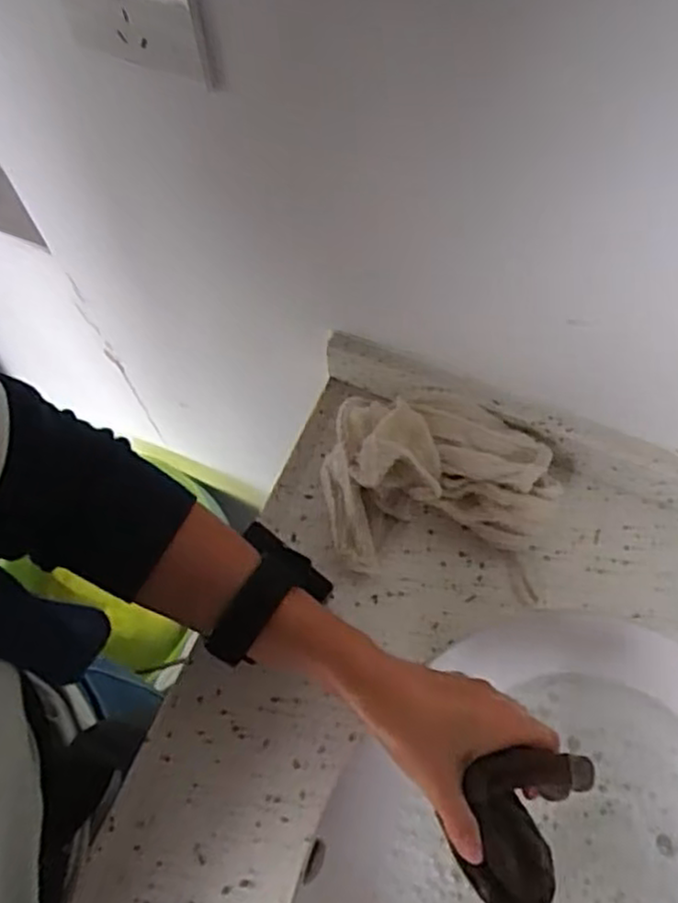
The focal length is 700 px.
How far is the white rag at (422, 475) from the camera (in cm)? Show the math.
Endpoints: (322, 492), (560, 492)
Actual size: about 16.5 cm
Size in the image = 560 - 322 = 238 px
Depth = focal length * actual size / size in the image = 700 * 16.5 / 238 = 48.5 cm
